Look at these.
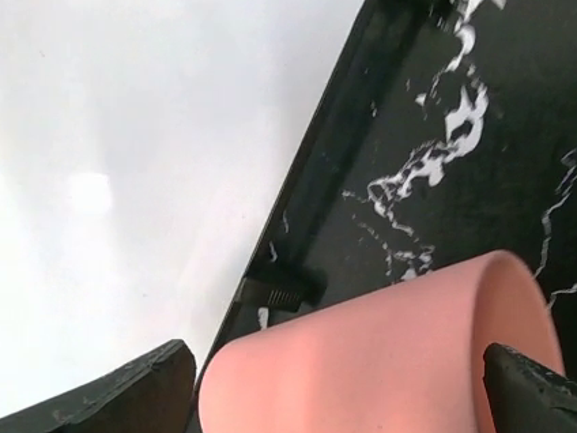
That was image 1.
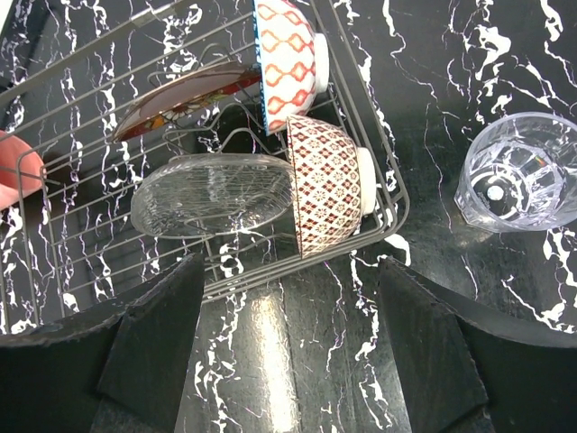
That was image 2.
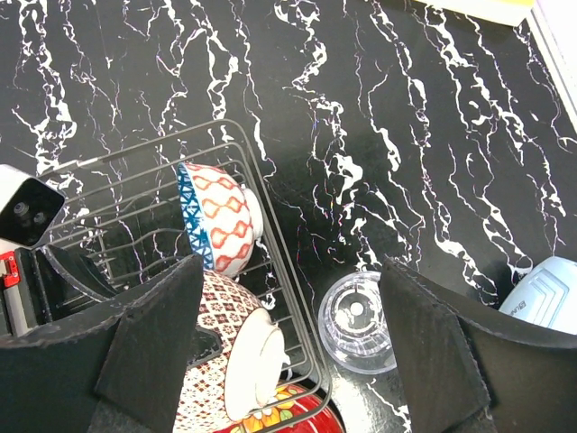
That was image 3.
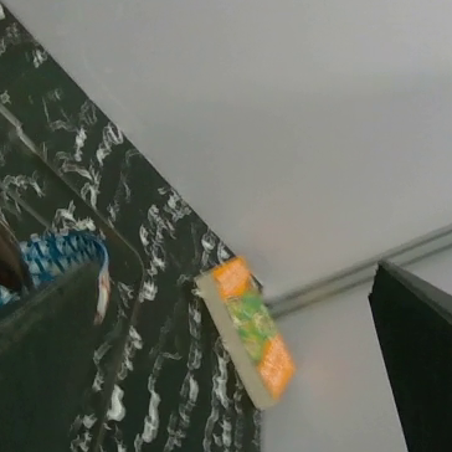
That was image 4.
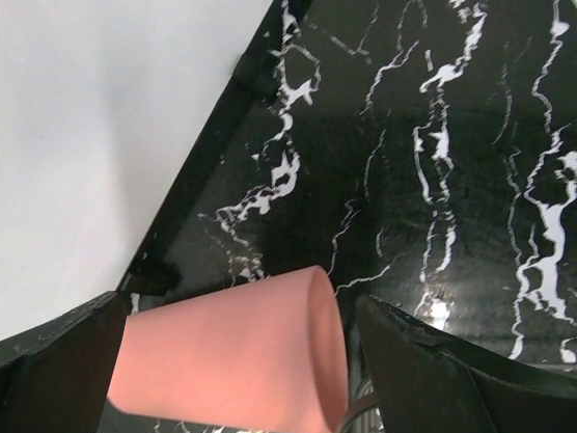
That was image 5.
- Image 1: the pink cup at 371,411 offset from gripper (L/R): 1.0cm to the right.
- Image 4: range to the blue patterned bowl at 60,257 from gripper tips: 21.5cm.
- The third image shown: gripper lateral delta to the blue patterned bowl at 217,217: 5.6cm to the left.
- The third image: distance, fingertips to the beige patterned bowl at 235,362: 10.7cm.
